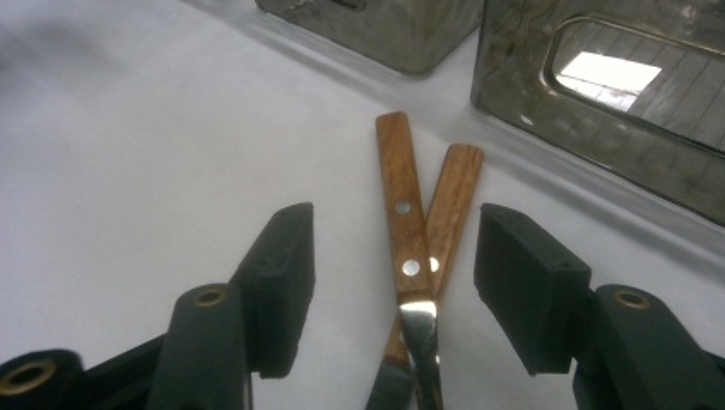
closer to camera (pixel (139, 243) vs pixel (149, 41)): Pixel (139, 243)
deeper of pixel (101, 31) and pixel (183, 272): Pixel (101, 31)
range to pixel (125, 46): 26.4 centimeters
